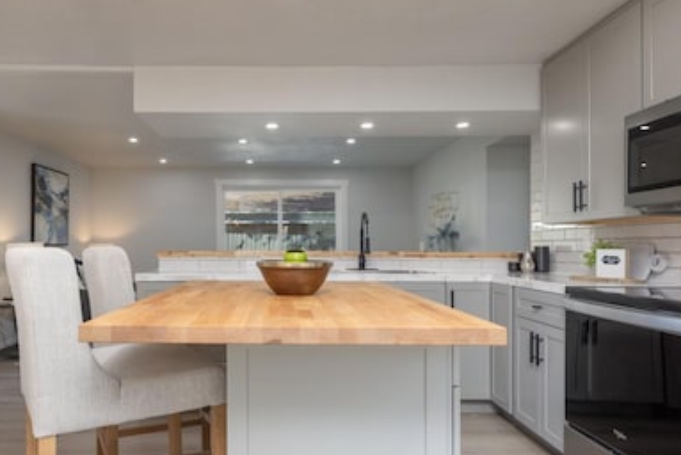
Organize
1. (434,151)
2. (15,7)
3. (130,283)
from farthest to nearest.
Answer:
(434,151)
(15,7)
(130,283)

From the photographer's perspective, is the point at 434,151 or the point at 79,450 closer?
the point at 79,450

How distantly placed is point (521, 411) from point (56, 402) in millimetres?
2583

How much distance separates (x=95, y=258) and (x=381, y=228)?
6.45m

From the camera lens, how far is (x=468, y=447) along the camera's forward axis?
302 cm

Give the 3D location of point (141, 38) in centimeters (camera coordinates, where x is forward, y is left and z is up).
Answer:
(295, 107, 101)

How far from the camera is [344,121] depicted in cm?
377

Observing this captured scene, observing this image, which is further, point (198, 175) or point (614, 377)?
point (198, 175)

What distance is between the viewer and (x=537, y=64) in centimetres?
362

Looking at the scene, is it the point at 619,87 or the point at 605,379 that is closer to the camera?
the point at 605,379

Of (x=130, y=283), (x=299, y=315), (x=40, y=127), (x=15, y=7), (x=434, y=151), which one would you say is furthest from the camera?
(x=434, y=151)

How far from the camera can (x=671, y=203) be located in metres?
2.40

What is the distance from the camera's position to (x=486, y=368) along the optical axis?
3674mm

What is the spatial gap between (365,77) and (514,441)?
2260 mm

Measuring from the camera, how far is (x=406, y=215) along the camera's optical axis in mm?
8350

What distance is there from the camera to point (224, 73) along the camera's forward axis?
3.46 metres

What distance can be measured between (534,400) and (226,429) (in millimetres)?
2068

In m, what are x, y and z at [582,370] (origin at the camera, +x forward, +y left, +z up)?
(2.44, -0.98, -0.59)

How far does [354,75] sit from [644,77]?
5.11ft

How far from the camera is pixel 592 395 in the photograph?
2.37 m

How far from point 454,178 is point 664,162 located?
3959mm

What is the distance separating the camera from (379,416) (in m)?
1.49

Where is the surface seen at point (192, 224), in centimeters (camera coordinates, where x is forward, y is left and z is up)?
(802, 216, 4)
